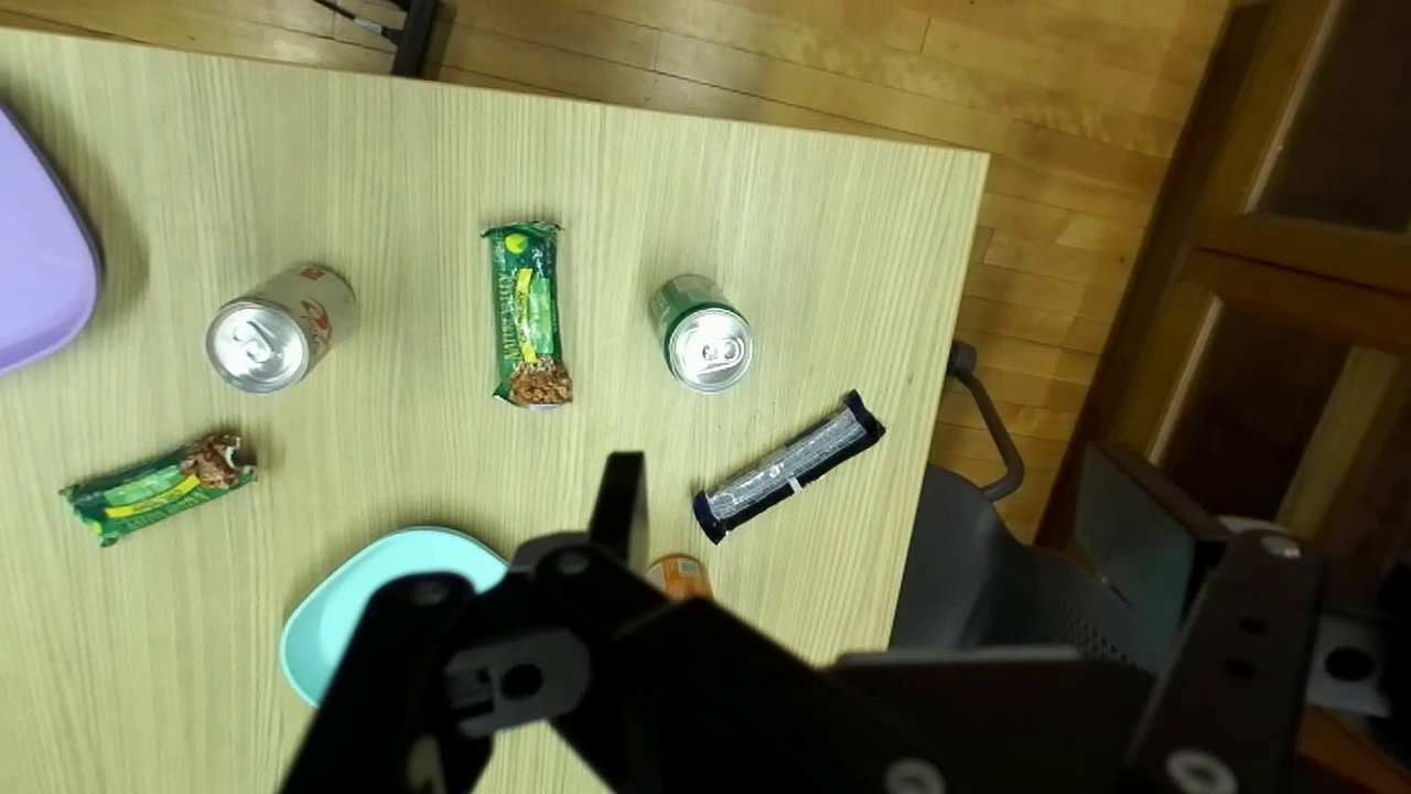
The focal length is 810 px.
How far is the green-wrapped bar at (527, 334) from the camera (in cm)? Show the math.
Real span ≈ 12.7 cm
Edge pixels: (520, 223), (533, 407)
Span in pixels = √((533 - 520)² + (407 - 223)²) = 184 px
Distance from the camera = focal length · real span / span in pixels = 810 · 12.7 / 184 = 55.9 cm
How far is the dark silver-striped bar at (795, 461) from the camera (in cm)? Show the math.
Real span ≈ 15.9 cm
Edge pixels: (700, 525), (870, 412)
Span in pixels = √((870 - 700)² + (525 - 412)²) = 204 px
Distance from the camera = focal length · real span / span in pixels = 810 · 15.9 / 204 = 63.1 cm
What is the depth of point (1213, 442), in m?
1.130
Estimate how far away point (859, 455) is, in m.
0.649
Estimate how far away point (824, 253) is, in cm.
58.6
